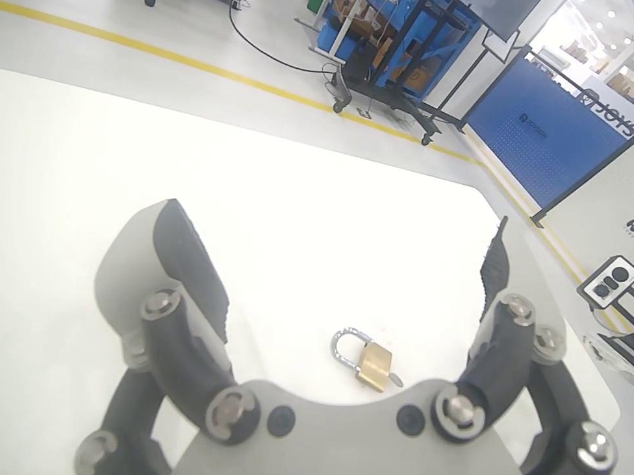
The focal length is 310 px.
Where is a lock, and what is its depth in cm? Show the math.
Location: (374, 373)
Edge pixels: (356, 377), (379, 344)
Span in pixels = √((379 − 356)² + (377 − 344)²) = 40 px
True span ≈ 4.6 cm
Depth = focal length × true span / span in pixels = 310 × 4.6 / 40 = 35.6 cm
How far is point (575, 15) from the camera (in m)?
4.498
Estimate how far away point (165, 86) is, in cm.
143.2
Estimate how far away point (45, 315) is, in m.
0.213
